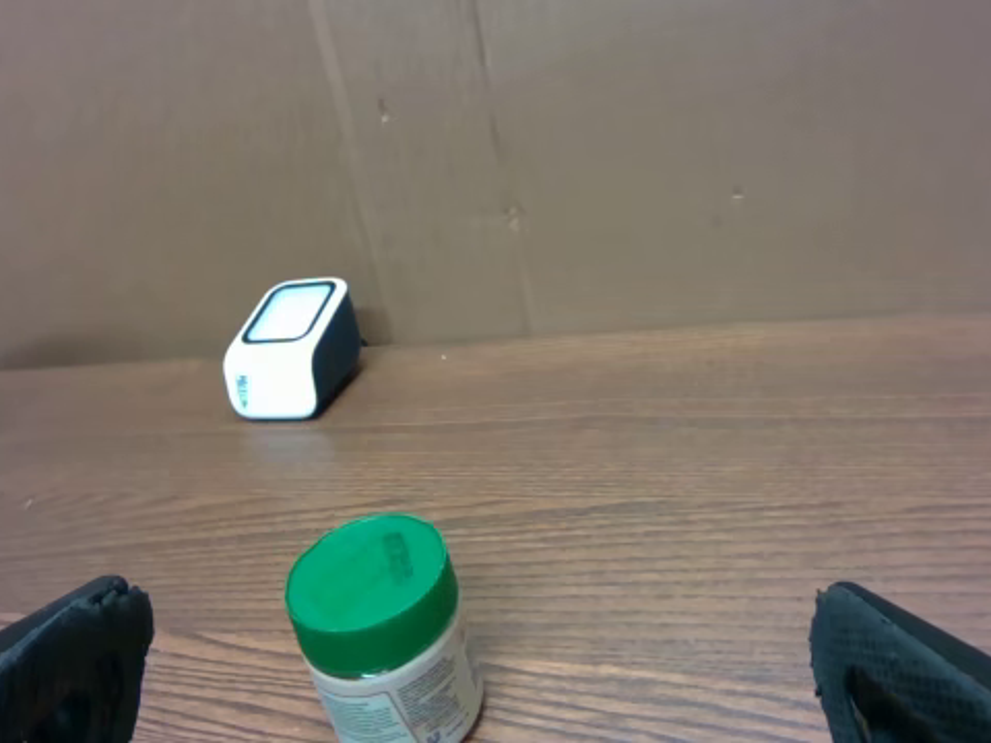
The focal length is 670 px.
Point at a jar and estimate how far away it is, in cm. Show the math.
Position in the image: (372, 585)
Endpoints: (303, 657), (461, 617)
Apparent size = √((461 − 303)² + (657 − 617)²) = 163 px
Real size ≈ 6.1 cm
Distance from the camera = focal length × real size / apparent size = 670 × 6.1 / 163 = 25.1 cm
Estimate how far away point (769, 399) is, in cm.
48.3
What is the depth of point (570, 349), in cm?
61.5
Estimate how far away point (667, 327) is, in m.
0.625
